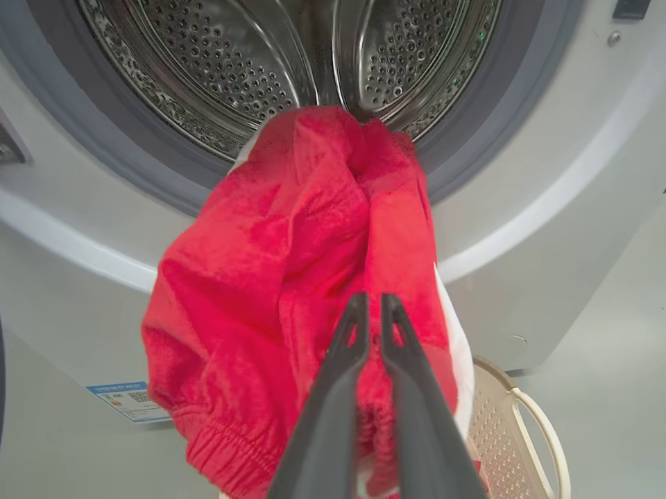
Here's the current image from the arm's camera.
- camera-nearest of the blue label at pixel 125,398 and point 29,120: point 29,120
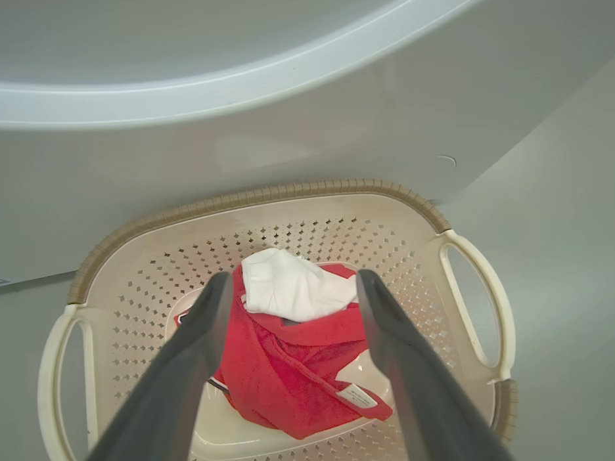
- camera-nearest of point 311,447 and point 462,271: point 311,447
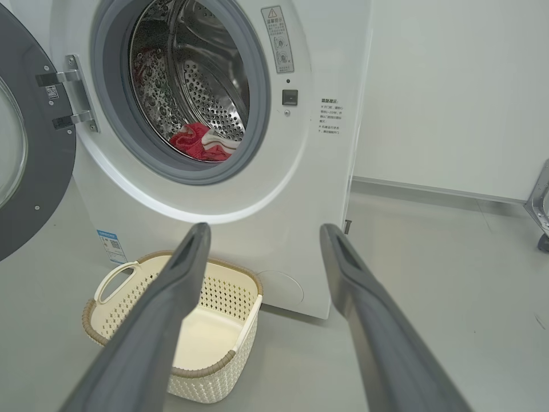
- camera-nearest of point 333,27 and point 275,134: point 333,27
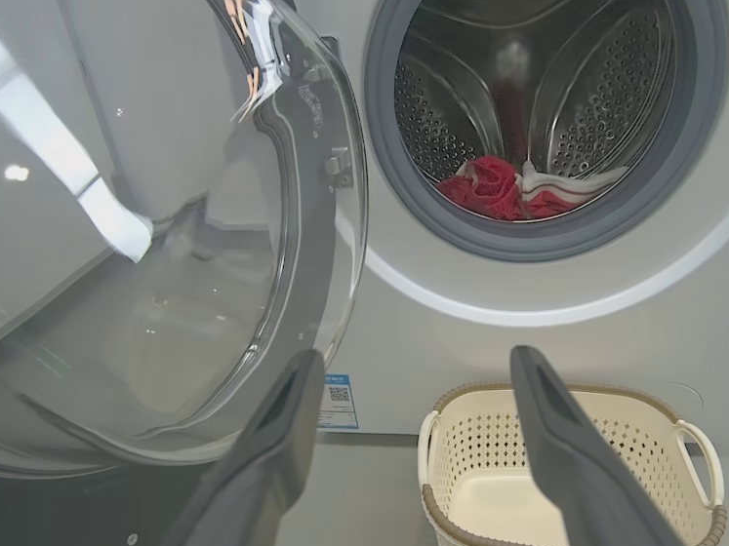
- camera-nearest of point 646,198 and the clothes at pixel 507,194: point 646,198
